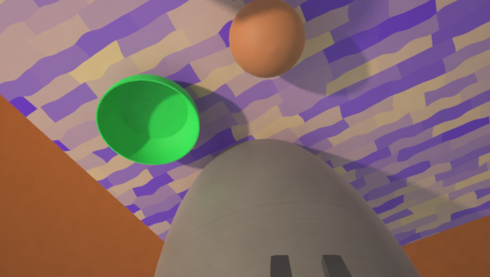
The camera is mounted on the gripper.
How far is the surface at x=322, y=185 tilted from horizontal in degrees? 82 degrees
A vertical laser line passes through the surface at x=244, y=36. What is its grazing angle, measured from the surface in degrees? 42 degrees
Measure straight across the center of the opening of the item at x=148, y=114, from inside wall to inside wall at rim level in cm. 8 centimeters
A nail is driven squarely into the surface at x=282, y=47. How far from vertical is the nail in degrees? 12 degrees
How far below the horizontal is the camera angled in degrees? 56 degrees
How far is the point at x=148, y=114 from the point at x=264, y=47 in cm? 13 centimeters
